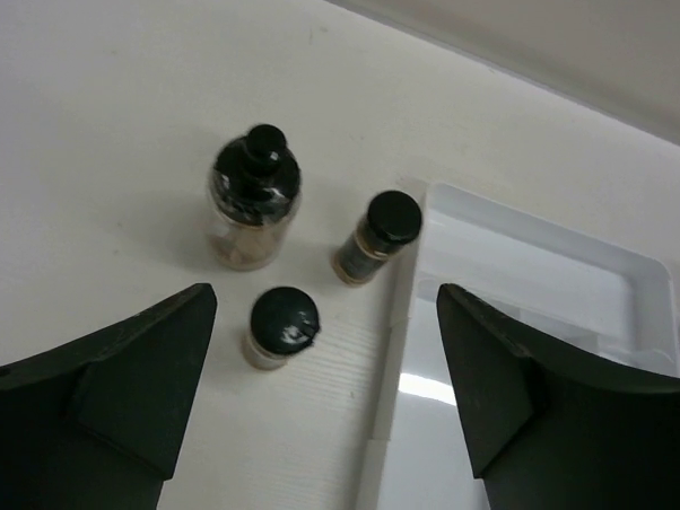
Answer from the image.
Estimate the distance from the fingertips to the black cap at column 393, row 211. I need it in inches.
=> 6.3 inches.
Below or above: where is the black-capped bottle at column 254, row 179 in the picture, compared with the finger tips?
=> Above.
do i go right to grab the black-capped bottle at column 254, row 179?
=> No.
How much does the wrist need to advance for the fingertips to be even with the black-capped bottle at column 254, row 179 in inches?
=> 4.6 inches.
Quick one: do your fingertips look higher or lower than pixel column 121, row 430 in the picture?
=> Higher.
